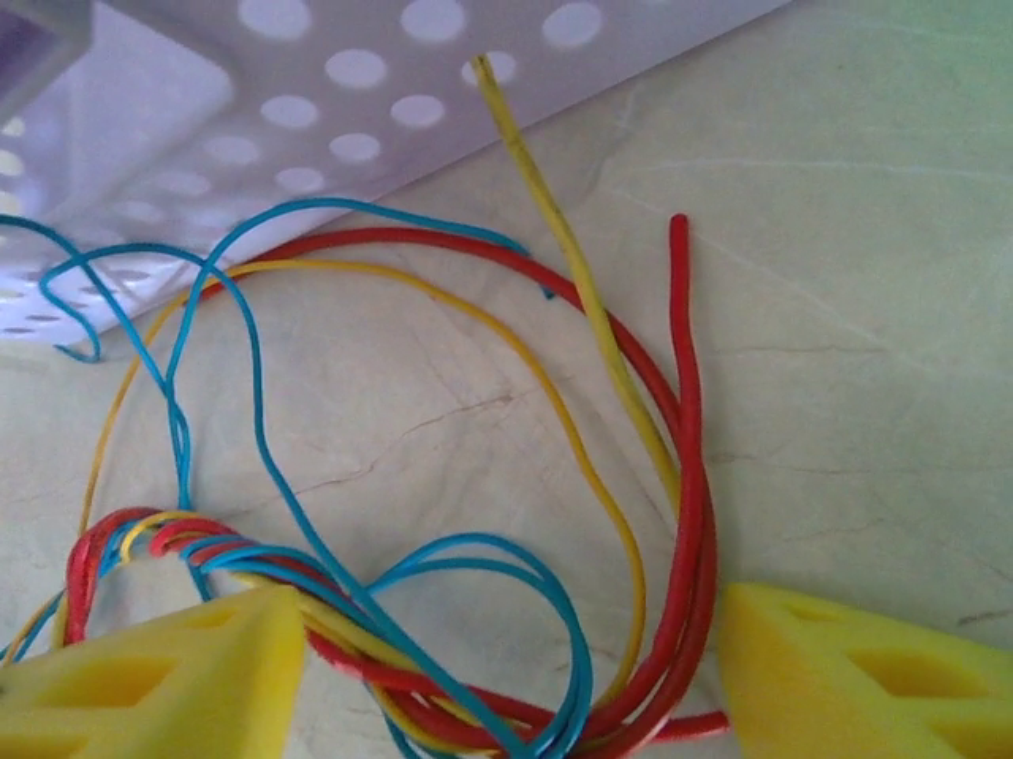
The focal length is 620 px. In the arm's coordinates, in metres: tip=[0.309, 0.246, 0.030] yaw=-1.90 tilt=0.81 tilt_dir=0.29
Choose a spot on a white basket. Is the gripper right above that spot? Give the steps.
White basket: at (206, 111)
Where the gripper would land: (560, 598)
Offset right in the picture ≈ -0.035 m
Offset up in the picture ≈ 0.078 m
Picture right, in the arm's axes = (cos(yaw), sin(yaw)) = (cos(-1.90), sin(-1.90)) = (-0.323, -0.946)
Picture up, in the arm's axes = (-sin(yaw), cos(yaw)) = (0.946, -0.323)
Move = offset right × picture right + offset up × picture up = -0.035 × (-0.323, -0.946) + 0.078 × (0.946, -0.323) = (0.085, 0.008) m
Goal = tip + move = (0.309, 0.246) + (0.085, 0.008) = (0.394, 0.254) m
Length of the move = √(0.085² + 0.008²) = 0.085 m
Lined up (within 0.02 m)? 0.085 ≥ 0.02, so no
